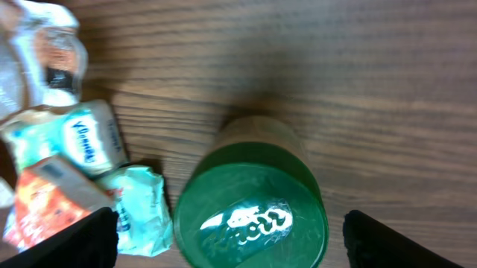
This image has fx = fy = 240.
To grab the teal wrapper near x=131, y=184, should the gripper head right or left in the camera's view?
left
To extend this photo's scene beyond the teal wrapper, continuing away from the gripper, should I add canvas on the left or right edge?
left
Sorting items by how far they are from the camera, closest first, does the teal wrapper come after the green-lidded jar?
yes
